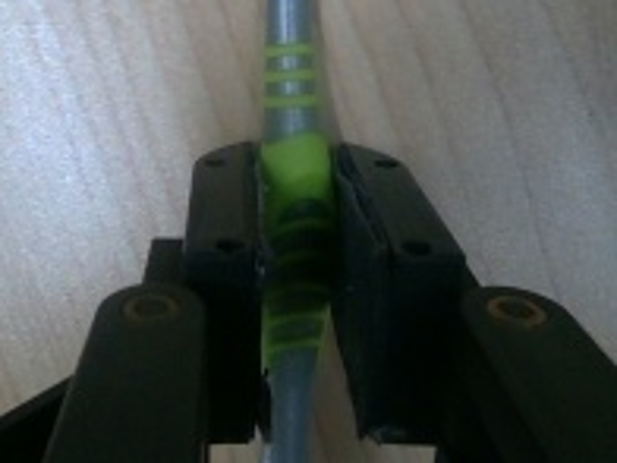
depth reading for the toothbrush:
0.099 metres
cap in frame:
no
